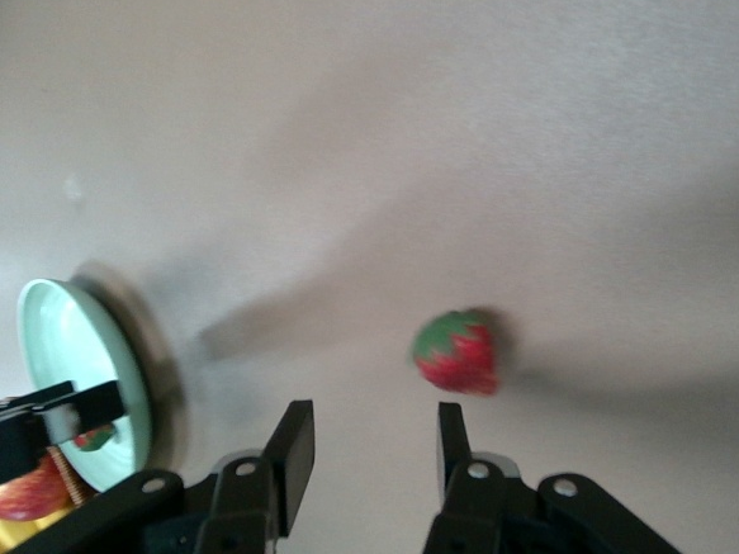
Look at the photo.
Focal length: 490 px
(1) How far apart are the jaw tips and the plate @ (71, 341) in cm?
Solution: 41.2 cm
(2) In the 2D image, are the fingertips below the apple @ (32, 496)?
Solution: no
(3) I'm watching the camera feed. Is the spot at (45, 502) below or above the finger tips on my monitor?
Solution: below
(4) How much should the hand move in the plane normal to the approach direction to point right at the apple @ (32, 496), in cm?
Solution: 31.4 cm to the left / 18.2 cm down
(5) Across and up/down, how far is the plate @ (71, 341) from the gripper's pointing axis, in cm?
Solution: 29.7 cm to the left / 5.5 cm down
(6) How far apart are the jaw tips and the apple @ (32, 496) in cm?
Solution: 43.7 cm
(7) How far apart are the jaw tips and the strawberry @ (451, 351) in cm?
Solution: 4.7 cm
